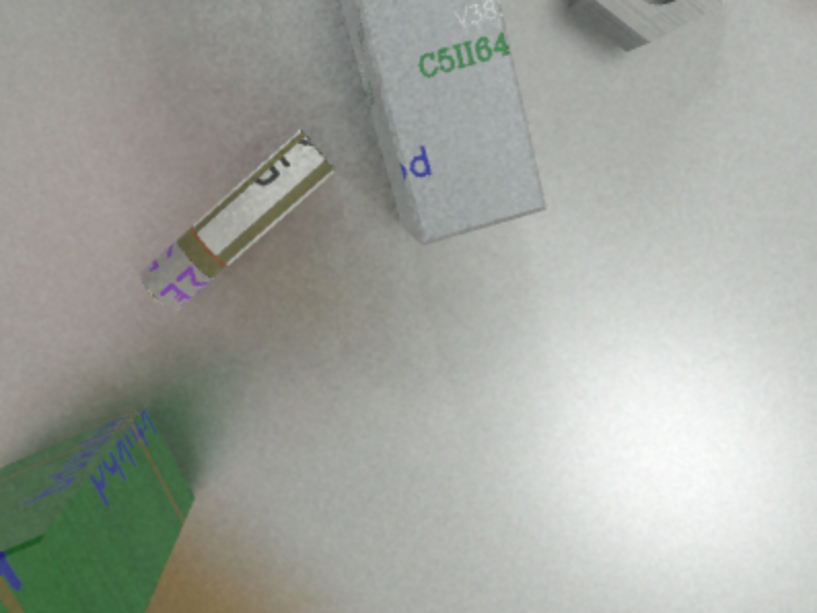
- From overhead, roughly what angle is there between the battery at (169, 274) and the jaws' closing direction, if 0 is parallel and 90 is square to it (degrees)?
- 39 deg
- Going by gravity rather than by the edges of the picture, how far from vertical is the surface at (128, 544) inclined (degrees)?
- 0 deg
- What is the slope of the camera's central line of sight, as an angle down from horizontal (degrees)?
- 79 deg
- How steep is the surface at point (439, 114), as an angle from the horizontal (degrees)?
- 0 deg
